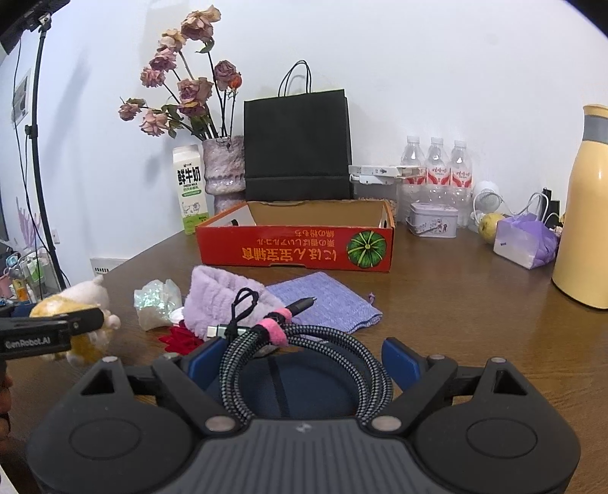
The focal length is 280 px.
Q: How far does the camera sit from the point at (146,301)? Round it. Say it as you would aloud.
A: eleven inches
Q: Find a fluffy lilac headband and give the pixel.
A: (224,296)
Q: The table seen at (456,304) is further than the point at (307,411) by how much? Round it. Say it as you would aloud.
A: six inches
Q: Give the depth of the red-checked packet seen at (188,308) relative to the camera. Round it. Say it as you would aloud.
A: not found
